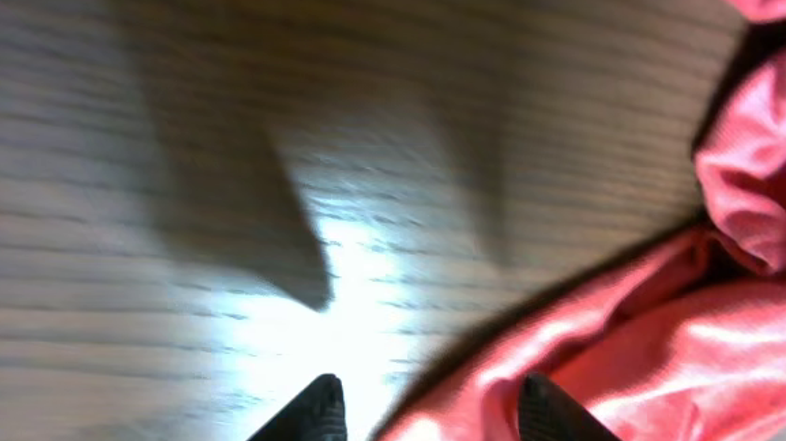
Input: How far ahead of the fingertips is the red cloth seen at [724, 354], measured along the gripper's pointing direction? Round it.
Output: Roughly 3 centimetres
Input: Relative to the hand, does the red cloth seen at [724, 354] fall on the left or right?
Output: Right
